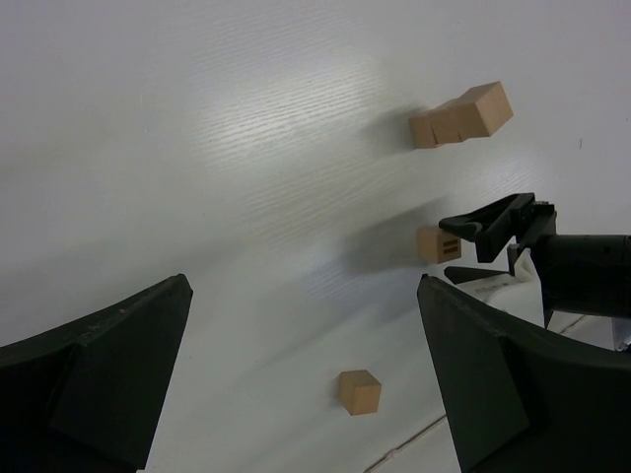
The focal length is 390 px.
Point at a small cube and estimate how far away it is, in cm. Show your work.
Location: (360, 389)
Opposite edges: (359, 371), (359, 414)
Size in pixels = 414 - 371 = 43 px
True size ≈ 3.9 cm
Distance from the camera = focal length * true size / size in pixels = 390 * 3.9 / 43 = 35.4 cm
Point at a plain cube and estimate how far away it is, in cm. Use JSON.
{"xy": [480, 112], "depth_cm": 28.3}
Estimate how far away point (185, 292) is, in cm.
15.1
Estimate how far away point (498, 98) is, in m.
0.29
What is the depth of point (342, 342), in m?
0.38
